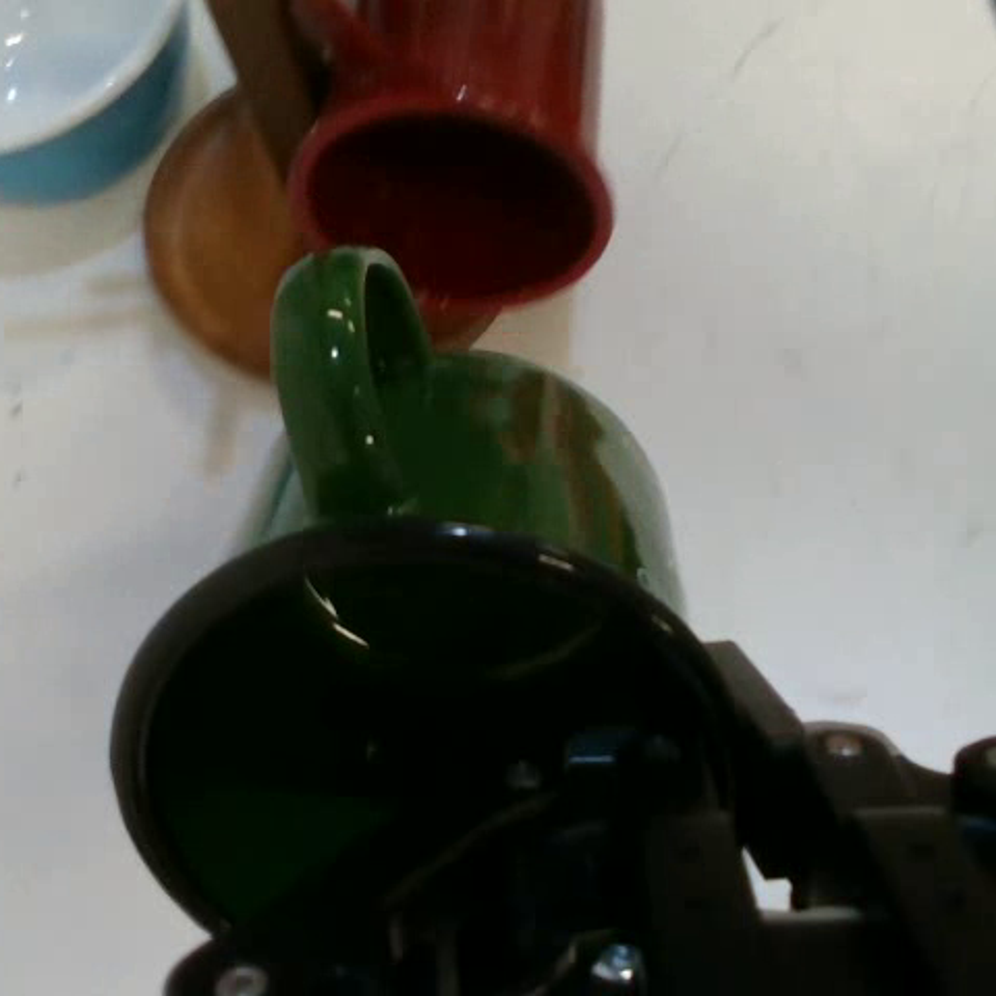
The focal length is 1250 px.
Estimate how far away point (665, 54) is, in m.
0.514
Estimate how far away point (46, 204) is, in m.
0.530
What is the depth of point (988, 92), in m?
0.484
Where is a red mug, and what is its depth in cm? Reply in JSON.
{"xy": [443, 156], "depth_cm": 45.7}
